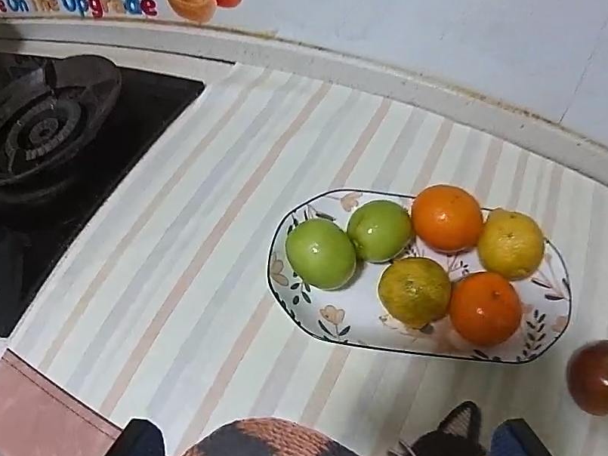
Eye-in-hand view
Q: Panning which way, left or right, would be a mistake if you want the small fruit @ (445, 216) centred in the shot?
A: left
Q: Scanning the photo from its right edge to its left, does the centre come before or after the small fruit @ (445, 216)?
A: after
